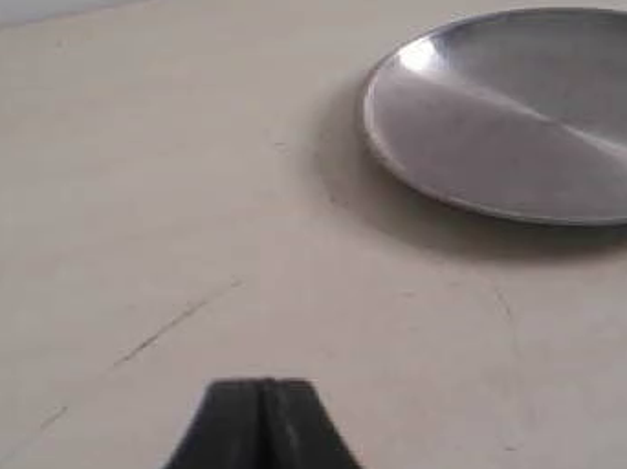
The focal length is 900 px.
With the gripper as reference, the plate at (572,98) sits to the right.
The forward offset of the plate from the gripper's fingertips along the gripper's pointing direction is 365 mm.
